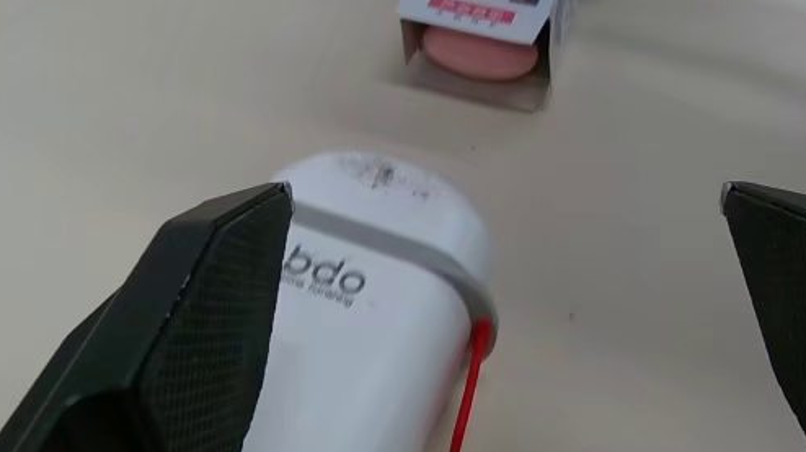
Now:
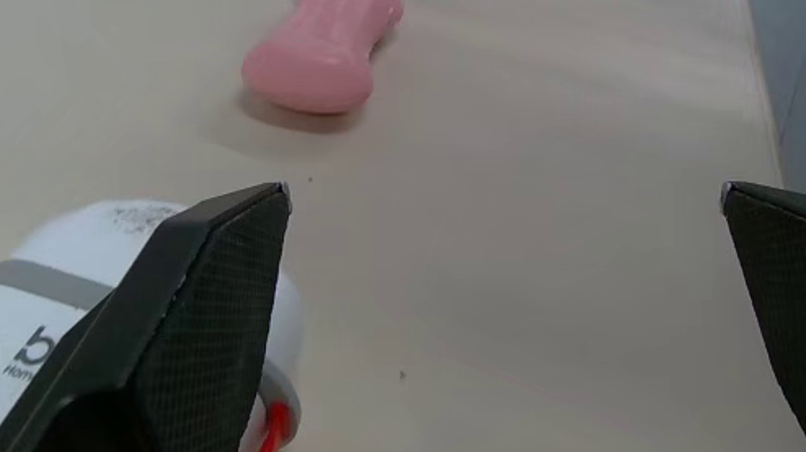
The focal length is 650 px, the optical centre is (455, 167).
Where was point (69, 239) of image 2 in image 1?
[305, 181]
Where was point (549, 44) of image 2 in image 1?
[685, 26]
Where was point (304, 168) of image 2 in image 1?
[468, 137]
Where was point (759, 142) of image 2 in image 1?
out of view
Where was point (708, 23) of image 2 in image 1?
out of view
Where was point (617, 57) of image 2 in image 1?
[754, 38]
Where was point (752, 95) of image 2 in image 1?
out of view
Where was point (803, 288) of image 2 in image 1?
on the gripper
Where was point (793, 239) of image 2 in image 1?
on the gripper
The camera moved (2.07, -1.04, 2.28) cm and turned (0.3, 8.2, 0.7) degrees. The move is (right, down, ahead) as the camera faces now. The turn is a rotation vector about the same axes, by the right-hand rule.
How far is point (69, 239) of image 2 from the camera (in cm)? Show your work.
Same point in image 1: (305, 181)
Lens distortion: small
Corrected for the turn = (305, 181) rotated by (-0.3, -8.2, -0.7) degrees = (203, 188)
Shift in x = 203 - 69 = 134 px
Pixels from centre = 203 - 455 = -252 px
Depth = (focal length * move right - pixels from centre * move ahead) / shift = (650 * 2.07 - (-252) * 2.28) / 134 = (1345.5 - (-574.56)) / 134 = 1920.06 / 134 = 14.3 cm
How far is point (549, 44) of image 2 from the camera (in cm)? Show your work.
Same point in image 1: (685, 26)
Lens distortion: small
Corrected for the turn = (685, 26) rotated by (-0.3, -8.2, -0.7) degrees = (583, 33)
Shift in x = 583 - 549 = 34 px
Pixels from centre = 583 - 455 = 128 px
Depth = (focal length * move right - pixels from centre * move ahead) / shift = (650 * 2.07 - 128 * 2.28) / 34 = (1345.5 - 291.84) / 34 = 1053.66 / 34 = 31.0 cm
